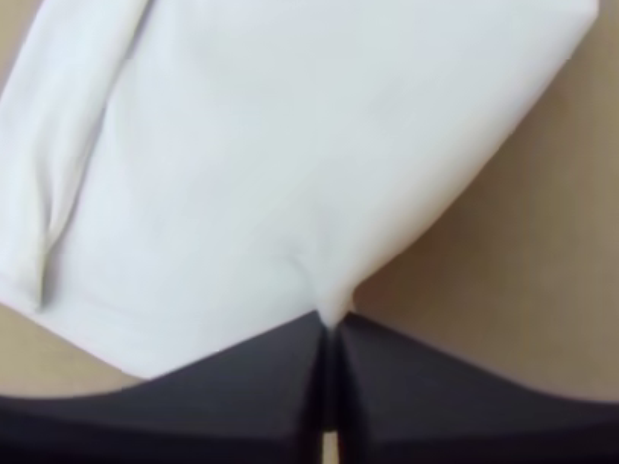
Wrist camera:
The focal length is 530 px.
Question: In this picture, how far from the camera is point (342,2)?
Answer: Its depth is about 10.7 inches.

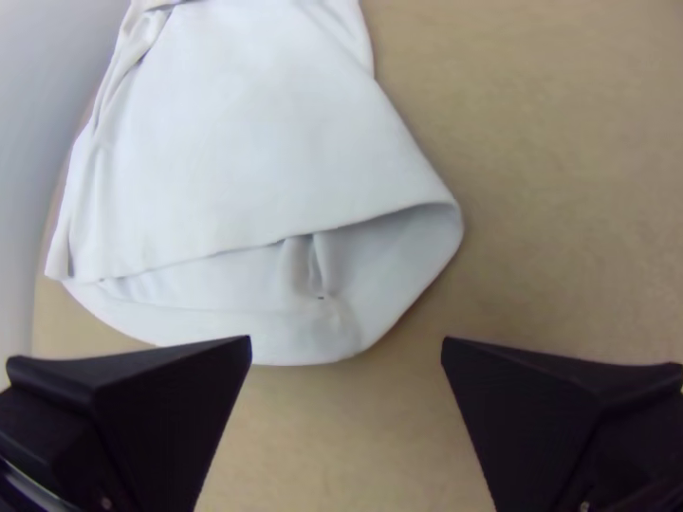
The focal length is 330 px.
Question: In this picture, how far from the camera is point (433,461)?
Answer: Its depth is about 5.1 inches.

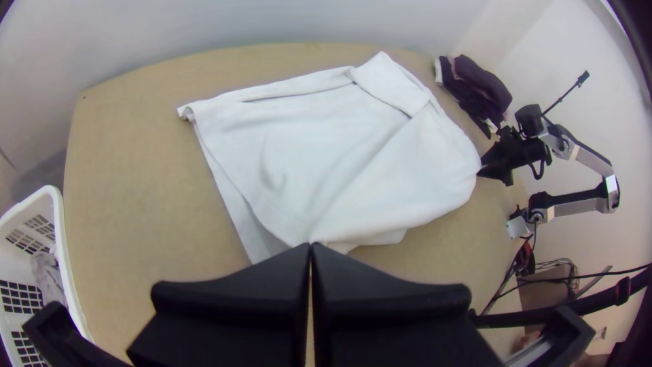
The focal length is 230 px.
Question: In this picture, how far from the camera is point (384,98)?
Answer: Its depth is about 19.1 inches.

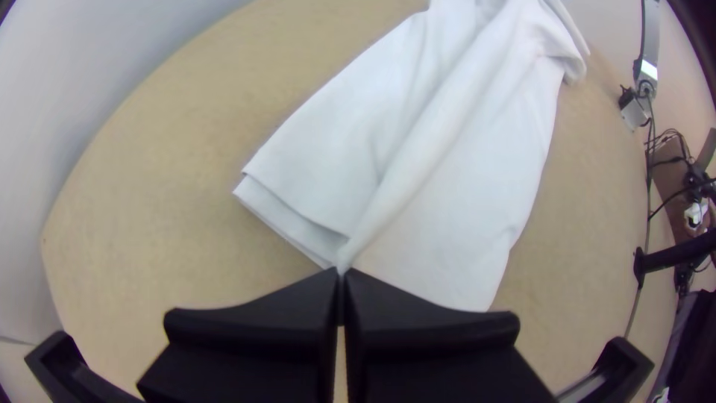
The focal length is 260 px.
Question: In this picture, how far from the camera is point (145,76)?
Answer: Its depth is about 11.2 inches.

